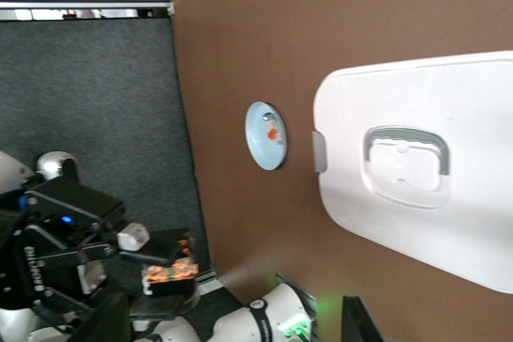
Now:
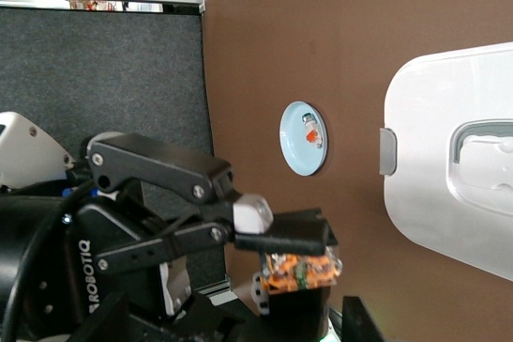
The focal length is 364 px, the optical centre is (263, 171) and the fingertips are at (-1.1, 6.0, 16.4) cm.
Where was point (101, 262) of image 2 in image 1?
[40, 262]
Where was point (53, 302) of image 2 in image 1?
[10, 284]
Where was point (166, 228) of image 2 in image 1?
[79, 244]
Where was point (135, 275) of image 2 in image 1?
[63, 270]
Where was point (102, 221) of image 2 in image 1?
[40, 235]
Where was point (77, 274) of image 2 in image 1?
[25, 266]
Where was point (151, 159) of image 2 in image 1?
[66, 204]
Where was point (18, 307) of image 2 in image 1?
out of view
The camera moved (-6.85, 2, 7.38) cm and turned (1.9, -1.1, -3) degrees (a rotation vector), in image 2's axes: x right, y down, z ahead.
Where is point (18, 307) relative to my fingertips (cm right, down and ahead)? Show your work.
Same point in image 1: out of view, so can't triangulate
Depth by eye ≈ 15.6 cm
Right of the camera = (x − centre x) × depth ÷ focal length = (18 − 263) × 15.6 ÷ 364 = -10.5 cm
Down from the camera = (y − centre y) × depth ÷ focal length = (307 − 171) × 15.6 ÷ 364 = 5.8 cm
Offset = (right, down, depth) − fingertips = (-10.5, 5.8, 15.6) − (-1.1, 6.0, 16.4) = (-9.4, -0.2, -0.8) cm
Between the fingers? no
